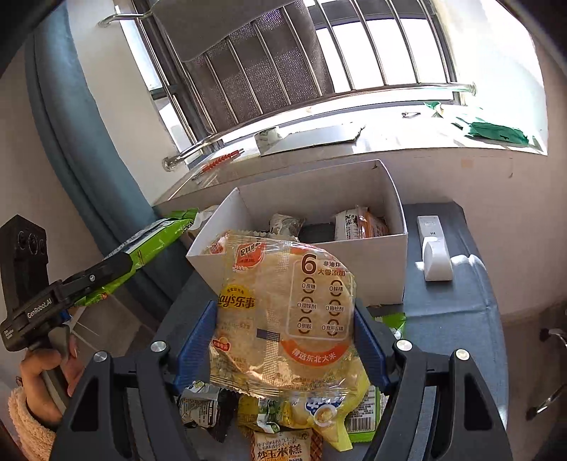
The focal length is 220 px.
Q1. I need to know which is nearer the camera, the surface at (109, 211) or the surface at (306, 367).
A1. the surface at (306, 367)

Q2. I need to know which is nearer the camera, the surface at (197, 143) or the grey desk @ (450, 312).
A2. the grey desk @ (450, 312)

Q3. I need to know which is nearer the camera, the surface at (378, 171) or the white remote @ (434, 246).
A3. the white remote @ (434, 246)

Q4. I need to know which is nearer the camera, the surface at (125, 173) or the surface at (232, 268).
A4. the surface at (232, 268)

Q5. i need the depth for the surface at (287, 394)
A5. 9.3cm

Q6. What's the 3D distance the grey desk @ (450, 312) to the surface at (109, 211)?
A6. 83.7cm

